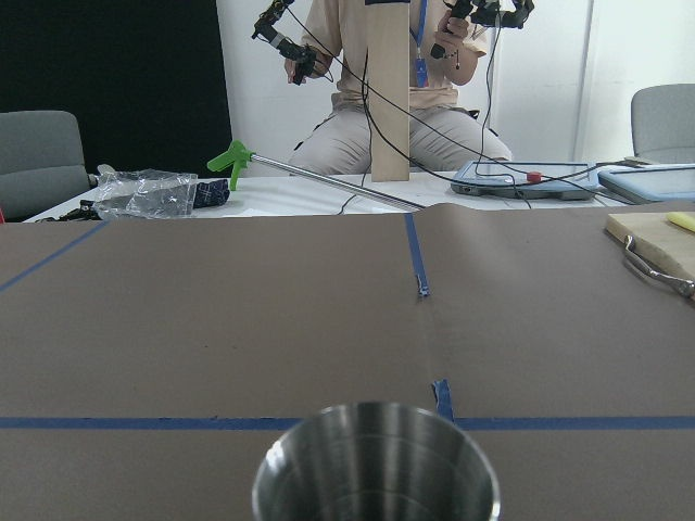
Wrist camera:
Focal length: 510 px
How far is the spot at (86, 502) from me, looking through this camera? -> 0.246 metres
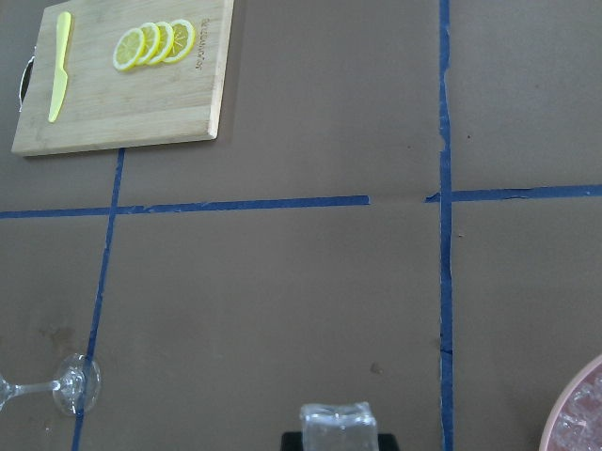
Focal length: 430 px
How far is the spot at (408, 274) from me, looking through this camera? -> 0.402 metres
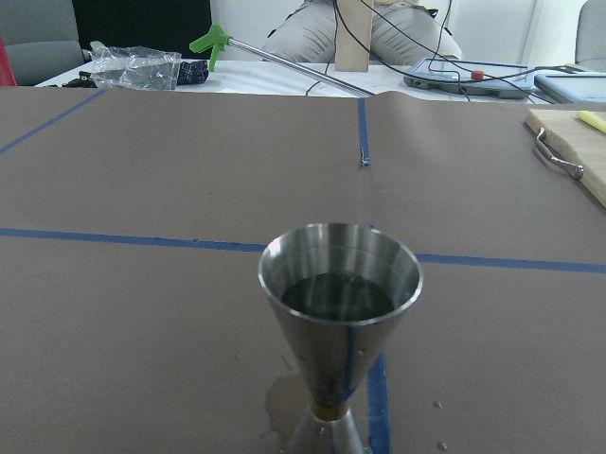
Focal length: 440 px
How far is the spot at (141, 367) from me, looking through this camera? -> 0.243 metres
